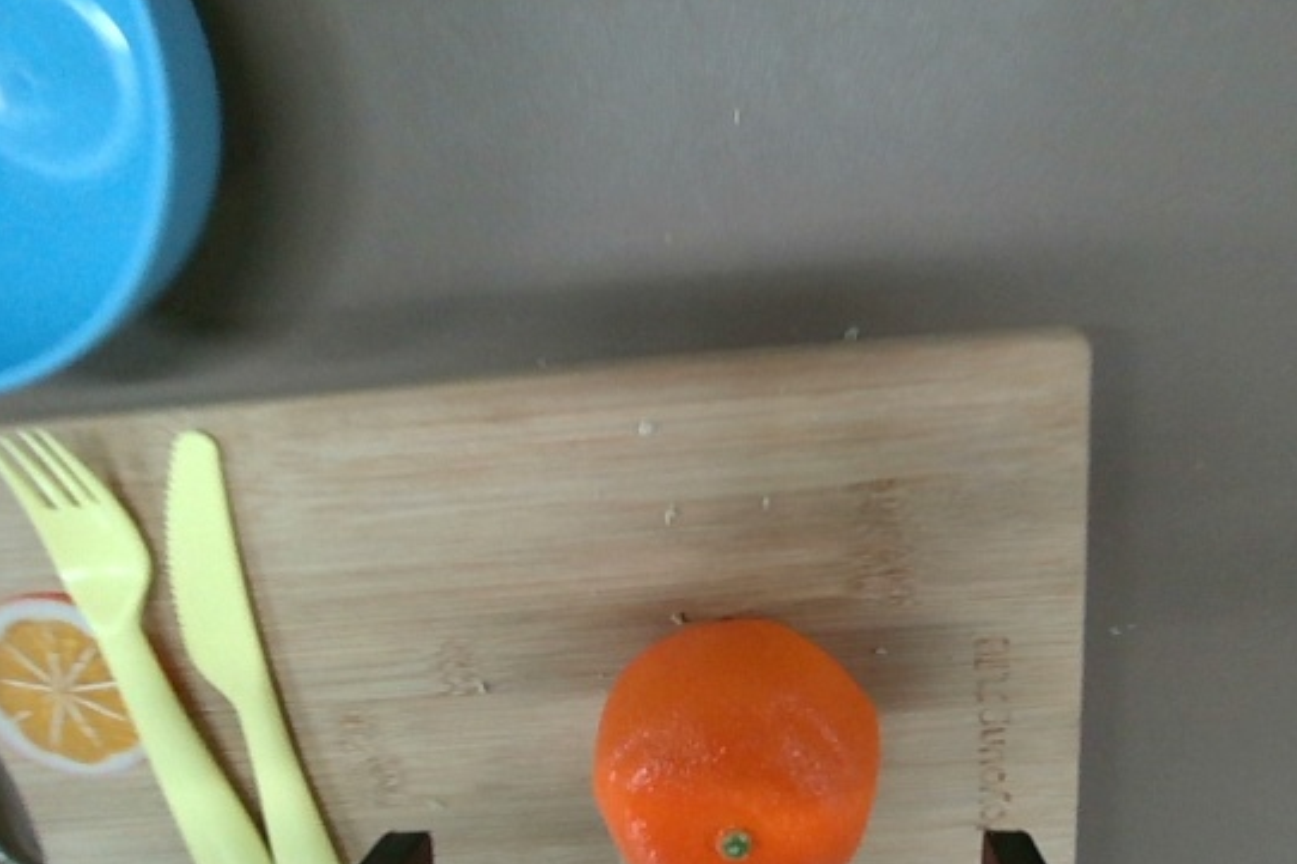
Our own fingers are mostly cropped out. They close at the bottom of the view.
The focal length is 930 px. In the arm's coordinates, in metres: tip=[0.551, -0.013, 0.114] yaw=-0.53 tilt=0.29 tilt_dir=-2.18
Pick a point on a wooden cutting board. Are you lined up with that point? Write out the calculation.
Wooden cutting board: pixel (597, 539)
Where the gripper would land: (731, 653)
Error right in the image ≈ -0.038 m
Error up in the image ≈ 0.016 m
Image right, in the arm's axes = (cos(yaw), sin(yaw)) = (cos(-0.53), sin(-0.53)) = (0.863, -0.506)
Image up, in the arm's axes = (-sin(yaw), cos(yaw)) = (0.506, 0.863)
Move = error right · image right + error up · image up = -0.038 · (0.863, -0.506) + 0.016 · (0.506, 0.863) = (-0.025, 0.033) m
Target = tip + move = (0.551, -0.013) + (-0.025, 0.033) = (0.526, 0.020) m
Distance to move = √((-0.025)² + 0.033²) = 0.041 m
Lined up (within 0.02 m)? 0.041 ≥ 0.02, so no
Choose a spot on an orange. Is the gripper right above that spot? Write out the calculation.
Orange: pixel (733, 764)
Where the gripper would land: (731, 653)
Error right in the image ≈ 0.001 m
Error up in the image ≈ -0.018 m
Image right, in the arm's axes = (cos(yaw), sin(yaw)) = (cos(-0.53), sin(-0.53)) = (0.863, -0.506)
Image up, in the arm's axes = (-sin(yaw), cos(yaw)) = (0.506, 0.863)
Move = error right · image right + error up · image up = 0.001 · (0.863, -0.506) + (-0.018) · (0.506, 0.863) = (-0.008, -0.016) m
Target = tip + move = (0.551, -0.013) + (-0.008, -0.016) = (0.543, -0.029) m
Distance to move = √((-0.008)² + (-0.016)²) = 0.018 m
Lined up (within 0.02 m)? 0.018 < 0.02, so yes
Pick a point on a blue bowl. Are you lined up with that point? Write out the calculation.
Blue bowl: pixel (80, 132)
Where the gripper would land: (731, 653)
Error right in the image ≈ -0.150 m
Error up in the image ≈ 0.122 m
Image right, in the arm's axes = (cos(yaw), sin(yaw)) = (cos(-0.53), sin(-0.53)) = (0.863, -0.506)
Image up, in the arm's axes = (-sin(yaw), cos(yaw)) = (0.506, 0.863)
Move = error right · image right + error up · image up = -0.150 · (0.863, -0.506) + 0.122 · (0.506, 0.863) = (-0.068, 0.181) m
Target = tip + move = (0.551, -0.013) + (-0.068, 0.181) = (0.483, 0.168) m
Distance to move = √((-0.068)² + 0.181²) = 0.193 m
Lined up (within 0.02 m)? 0.193 ≥ 0.02, so no
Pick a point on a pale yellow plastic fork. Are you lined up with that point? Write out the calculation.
Pale yellow plastic fork: pixel (116, 661)
Where the gripper would land: (731, 653)
Error right in the image ≈ -0.174 m
Error up in the image ≈ -0.015 m
Image right, in the arm's axes = (cos(yaw), sin(yaw)) = (cos(-0.53), sin(-0.53)) = (0.863, -0.506)
Image up, in the arm's axes = (-sin(yaw), cos(yaw)) = (0.506, 0.863)
Move = error right · image right + error up · image up = -0.174 · (0.863, -0.506) + (-0.015) · (0.506, 0.863) = (-0.158, 0.075) m
Target = tip + move = (0.551, -0.013) + (-0.158, 0.075) = (0.393, 0.062) m
Distance to move = √((-0.158)² + 0.075²) = 0.175 m
Lined up (within 0.02 m)? 0.175 ≥ 0.02, so no
